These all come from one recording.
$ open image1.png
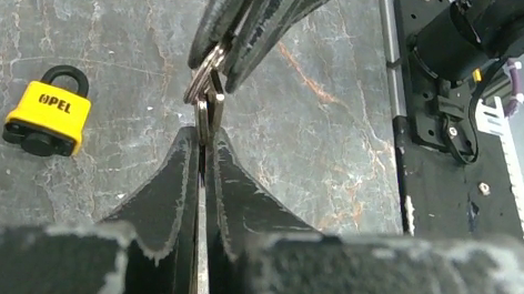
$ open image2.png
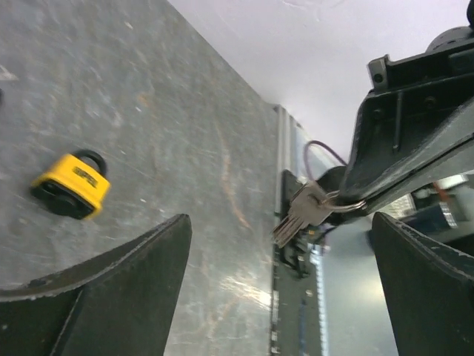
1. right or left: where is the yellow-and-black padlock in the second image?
Left.
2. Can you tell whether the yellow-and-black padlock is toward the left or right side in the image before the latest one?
Left.
